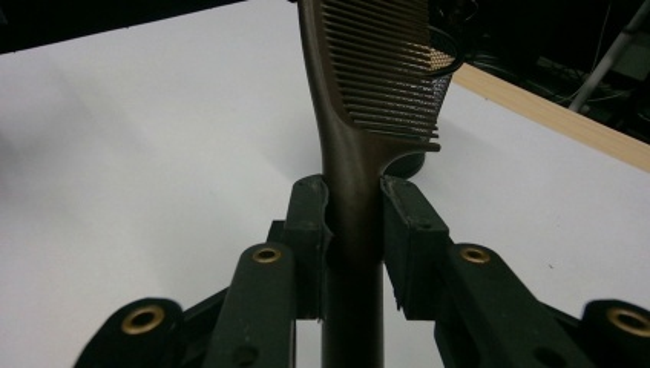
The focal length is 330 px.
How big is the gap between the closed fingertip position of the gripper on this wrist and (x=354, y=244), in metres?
0.02

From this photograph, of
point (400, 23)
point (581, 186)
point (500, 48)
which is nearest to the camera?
point (400, 23)

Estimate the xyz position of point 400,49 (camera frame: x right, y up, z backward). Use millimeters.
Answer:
(27, 47, -117)

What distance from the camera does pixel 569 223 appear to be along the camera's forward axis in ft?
0.82

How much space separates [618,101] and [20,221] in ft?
6.71

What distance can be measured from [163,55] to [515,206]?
0.41 m

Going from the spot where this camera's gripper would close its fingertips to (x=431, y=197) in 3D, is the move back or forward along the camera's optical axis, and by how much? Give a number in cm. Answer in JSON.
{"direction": "forward", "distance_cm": 15.3}

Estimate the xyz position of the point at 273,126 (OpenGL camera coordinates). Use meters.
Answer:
(-0.049, 0.055, -0.320)

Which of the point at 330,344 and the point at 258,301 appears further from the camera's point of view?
the point at 330,344

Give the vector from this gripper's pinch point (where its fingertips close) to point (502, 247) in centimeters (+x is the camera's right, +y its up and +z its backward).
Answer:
(11.7, -3.9, -12.2)

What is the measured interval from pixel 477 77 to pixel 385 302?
1.169 ft

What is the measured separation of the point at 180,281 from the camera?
20.9cm

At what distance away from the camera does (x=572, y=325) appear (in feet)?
0.20

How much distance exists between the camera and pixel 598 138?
14.17 inches

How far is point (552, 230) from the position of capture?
24.7 cm

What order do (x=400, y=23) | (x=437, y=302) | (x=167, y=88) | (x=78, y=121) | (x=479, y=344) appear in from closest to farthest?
(x=479, y=344) < (x=437, y=302) < (x=400, y=23) < (x=78, y=121) < (x=167, y=88)

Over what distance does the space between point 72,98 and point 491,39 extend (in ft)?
6.46

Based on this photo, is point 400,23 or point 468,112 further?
point 468,112

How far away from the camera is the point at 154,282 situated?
208 millimetres

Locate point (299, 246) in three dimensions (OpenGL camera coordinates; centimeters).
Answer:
(-0.5, -1.4, -7.3)

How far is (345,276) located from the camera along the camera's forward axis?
0.09 metres

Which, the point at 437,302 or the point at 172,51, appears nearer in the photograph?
the point at 437,302

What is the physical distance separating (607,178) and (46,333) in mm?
421

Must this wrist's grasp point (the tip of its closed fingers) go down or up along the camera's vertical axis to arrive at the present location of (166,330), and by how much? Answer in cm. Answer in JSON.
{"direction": "down", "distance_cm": 1.7}

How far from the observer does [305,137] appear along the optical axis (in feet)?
1.02

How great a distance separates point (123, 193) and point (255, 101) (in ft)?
0.51

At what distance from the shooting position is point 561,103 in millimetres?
1513
